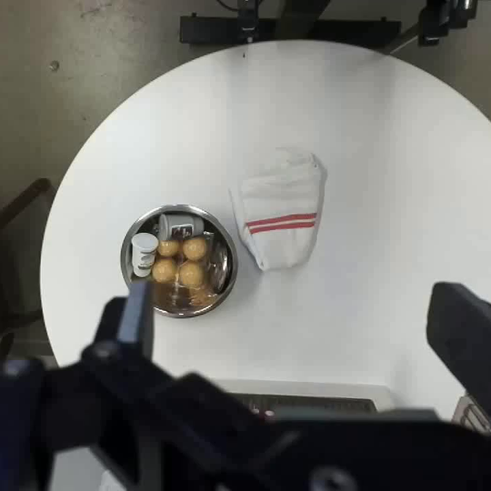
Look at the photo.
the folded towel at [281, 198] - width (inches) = 6.2
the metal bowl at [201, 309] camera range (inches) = 35.5
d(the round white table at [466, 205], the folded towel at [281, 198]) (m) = 0.333
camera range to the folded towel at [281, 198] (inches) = 35.1
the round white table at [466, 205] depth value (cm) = 89.9
